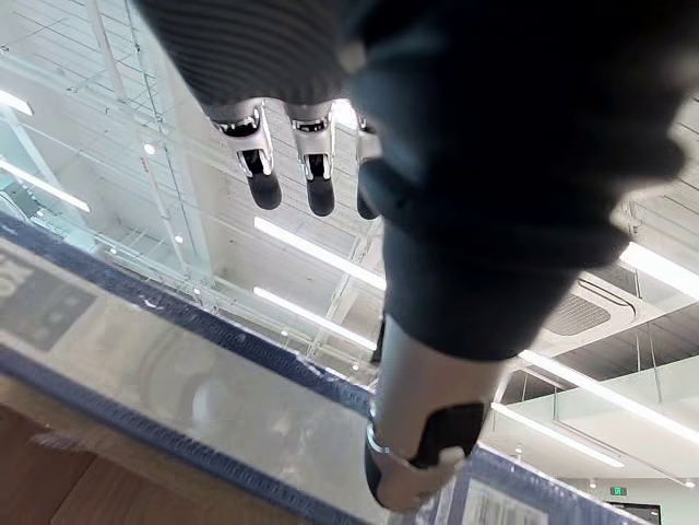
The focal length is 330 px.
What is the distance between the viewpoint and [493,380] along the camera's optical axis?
66mm

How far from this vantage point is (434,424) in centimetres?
6.4

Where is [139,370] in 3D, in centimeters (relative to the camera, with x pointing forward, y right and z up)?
(12.4, -8.3, -3.7)

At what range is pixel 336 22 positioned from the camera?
0.172 ft

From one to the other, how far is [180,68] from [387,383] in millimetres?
78

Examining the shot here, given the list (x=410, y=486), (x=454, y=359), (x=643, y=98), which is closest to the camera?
(x=643, y=98)

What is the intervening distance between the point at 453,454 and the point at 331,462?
0.080 metres

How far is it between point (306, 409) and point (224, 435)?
0.032 m

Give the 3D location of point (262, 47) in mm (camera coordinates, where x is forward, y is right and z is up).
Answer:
(62, -18, 42)

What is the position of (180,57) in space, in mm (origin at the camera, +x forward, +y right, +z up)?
(65, -35, 42)

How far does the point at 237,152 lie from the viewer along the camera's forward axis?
0.429ft

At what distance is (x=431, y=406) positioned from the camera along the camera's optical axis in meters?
0.066

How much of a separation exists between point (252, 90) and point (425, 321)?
0.208 feet

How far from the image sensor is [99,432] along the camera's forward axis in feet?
0.390

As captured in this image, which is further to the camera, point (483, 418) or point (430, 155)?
point (483, 418)

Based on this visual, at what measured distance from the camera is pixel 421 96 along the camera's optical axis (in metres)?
0.043

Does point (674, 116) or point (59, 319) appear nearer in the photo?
point (674, 116)

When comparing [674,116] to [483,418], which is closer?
[674,116]

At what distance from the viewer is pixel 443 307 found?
0.188ft

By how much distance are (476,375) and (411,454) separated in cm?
2.2

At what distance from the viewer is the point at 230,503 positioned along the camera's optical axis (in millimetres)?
127

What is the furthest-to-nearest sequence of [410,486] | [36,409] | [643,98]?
[36,409] → [410,486] → [643,98]
